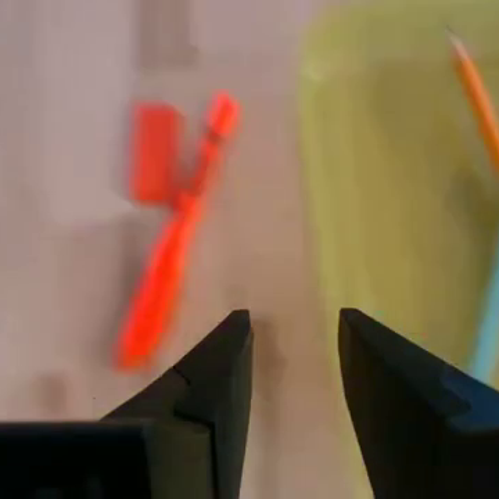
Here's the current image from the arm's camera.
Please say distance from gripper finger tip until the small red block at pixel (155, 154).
About 139mm.
